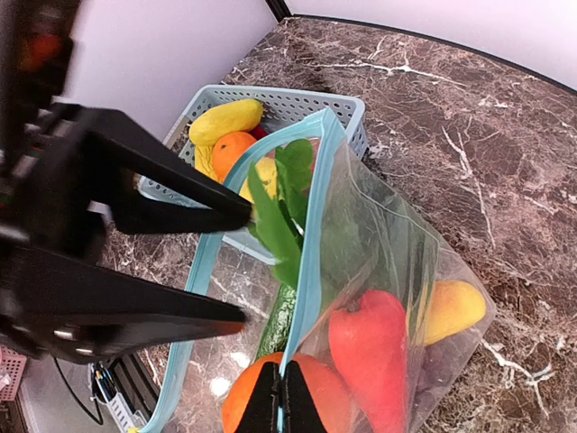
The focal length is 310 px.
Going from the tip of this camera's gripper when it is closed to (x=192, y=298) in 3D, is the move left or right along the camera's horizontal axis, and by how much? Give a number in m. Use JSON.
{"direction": "left", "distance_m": 0.028}

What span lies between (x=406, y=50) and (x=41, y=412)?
3.527 feet

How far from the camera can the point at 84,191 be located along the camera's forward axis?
0.12 metres

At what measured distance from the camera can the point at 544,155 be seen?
0.912 ft

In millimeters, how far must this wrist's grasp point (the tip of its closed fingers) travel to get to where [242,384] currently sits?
75

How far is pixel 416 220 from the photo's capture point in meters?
0.32

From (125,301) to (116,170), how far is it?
6.3cm

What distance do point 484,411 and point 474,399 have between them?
0.02 metres

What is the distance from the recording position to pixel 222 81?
61.2 cm

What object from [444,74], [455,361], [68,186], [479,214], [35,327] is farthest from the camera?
[444,74]

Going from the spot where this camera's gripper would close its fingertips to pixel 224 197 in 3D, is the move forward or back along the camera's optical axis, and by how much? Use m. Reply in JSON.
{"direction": "forward", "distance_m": 0.032}

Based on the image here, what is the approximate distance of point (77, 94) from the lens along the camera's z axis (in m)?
0.46

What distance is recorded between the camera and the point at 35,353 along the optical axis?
0.09 meters

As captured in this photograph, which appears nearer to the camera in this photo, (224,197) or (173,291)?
(173,291)

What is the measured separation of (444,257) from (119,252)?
1.784ft

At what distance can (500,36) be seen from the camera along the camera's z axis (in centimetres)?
33.3

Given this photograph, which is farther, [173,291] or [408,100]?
[408,100]

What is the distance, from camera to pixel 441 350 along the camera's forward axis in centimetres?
26.1

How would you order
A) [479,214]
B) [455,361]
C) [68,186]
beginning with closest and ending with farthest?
[68,186] → [455,361] → [479,214]

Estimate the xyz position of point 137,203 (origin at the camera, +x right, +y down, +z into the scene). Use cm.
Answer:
(-6.9, -0.7, 14.0)

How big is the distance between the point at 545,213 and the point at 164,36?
0.69 meters

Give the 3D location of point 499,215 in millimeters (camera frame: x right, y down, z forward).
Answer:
(245, -2, 286)

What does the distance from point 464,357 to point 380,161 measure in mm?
253

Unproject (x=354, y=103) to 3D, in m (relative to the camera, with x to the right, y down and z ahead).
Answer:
(0.085, -0.130, 0.329)

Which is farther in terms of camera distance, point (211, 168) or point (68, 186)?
point (211, 168)

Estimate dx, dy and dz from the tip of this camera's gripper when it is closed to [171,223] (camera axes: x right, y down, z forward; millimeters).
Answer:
(-52, -49, 47)

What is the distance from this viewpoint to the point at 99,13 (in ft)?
1.35
